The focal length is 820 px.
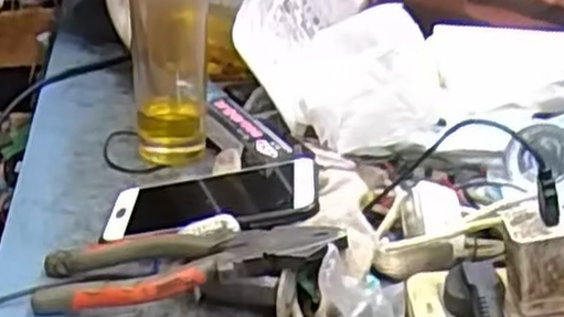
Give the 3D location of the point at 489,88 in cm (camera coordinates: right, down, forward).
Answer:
(19.3, -6.5, 77.4)

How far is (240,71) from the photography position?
797 millimetres

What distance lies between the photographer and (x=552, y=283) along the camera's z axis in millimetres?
484

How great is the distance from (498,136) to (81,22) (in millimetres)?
513

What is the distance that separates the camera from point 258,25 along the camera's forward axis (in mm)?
771

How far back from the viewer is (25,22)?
127.5cm

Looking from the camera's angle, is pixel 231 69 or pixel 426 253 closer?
pixel 426 253

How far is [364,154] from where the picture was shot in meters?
0.712

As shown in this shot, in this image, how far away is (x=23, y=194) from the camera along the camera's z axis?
0.630m

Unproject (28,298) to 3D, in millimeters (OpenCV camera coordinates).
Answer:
(-161, 89, 511)

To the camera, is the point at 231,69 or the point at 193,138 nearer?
the point at 193,138

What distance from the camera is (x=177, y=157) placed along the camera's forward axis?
2.387ft

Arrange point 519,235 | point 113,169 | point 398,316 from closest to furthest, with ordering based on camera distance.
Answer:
point 519,235 < point 398,316 < point 113,169

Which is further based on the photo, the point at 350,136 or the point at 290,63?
the point at 290,63

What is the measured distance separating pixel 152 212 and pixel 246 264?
166 mm

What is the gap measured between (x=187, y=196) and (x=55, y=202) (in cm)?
10.2

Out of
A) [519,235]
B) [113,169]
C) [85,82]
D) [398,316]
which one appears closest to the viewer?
[519,235]

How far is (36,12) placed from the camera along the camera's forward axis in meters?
1.296

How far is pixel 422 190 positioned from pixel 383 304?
0.504 feet

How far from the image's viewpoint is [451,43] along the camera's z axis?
80.6cm

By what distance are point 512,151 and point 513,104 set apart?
0.081 m

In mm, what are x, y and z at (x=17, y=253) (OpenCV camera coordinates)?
(-185, 66, 563)

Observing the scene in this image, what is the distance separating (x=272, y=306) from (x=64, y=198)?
0.209m
